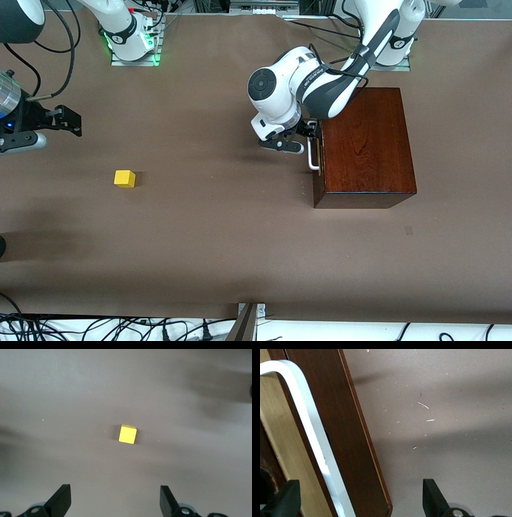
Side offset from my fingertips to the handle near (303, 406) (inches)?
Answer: 1.5 inches to the left
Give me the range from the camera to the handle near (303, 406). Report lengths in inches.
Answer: 5.7 inches
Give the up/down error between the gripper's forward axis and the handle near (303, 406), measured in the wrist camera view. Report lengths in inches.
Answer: 2.6 inches up
